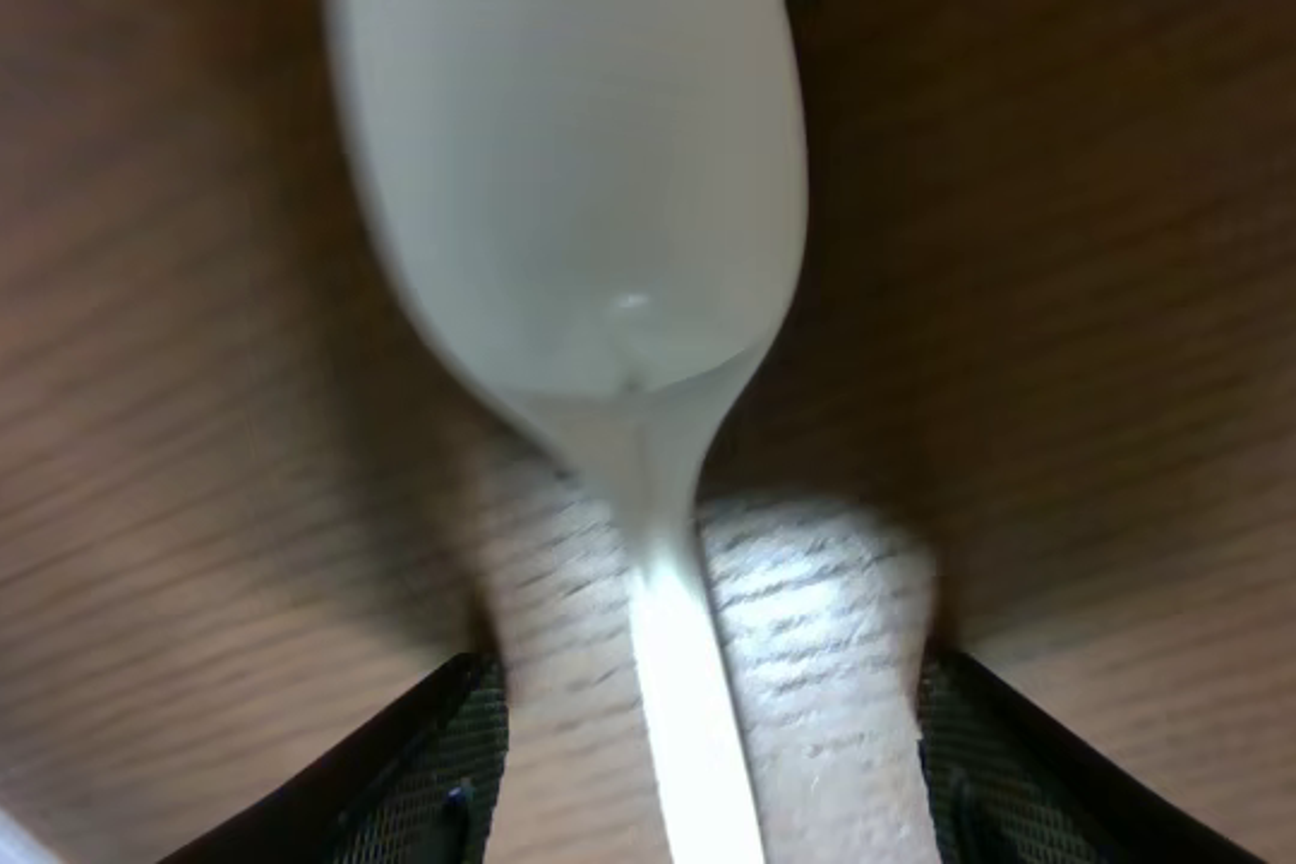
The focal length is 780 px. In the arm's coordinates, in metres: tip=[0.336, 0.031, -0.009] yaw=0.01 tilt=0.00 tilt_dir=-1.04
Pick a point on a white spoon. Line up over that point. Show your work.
White spoon: pixel (574, 130)
Spot straight below the gripper: (696, 683)
Offset right in the image ≈ -0.011 m
Offset up in the image ≈ 0.066 m
Image right, in the arm's axes = (cos(yaw), sin(yaw)) = (cos(0.01), sin(0.01)) = (1.000, 0.010)
Image up, in the arm's axes = (-sin(yaw), cos(yaw)) = (-0.010, 1.000)
Move = offset right · image right + offset up · image up = -0.011 · (1.000, 0.010) + 0.066 · (-0.010, 1.000) = (-0.012, 0.066) m
New position = tip + move = (0.336, 0.031) + (-0.012, 0.066) = (0.324, 0.097) m
Distance to move = √((-0.012)² + 0.066²) = 0.067 m
Lined up before the move (within 0.02 m)? 0.067 ≥ 0.02, so no
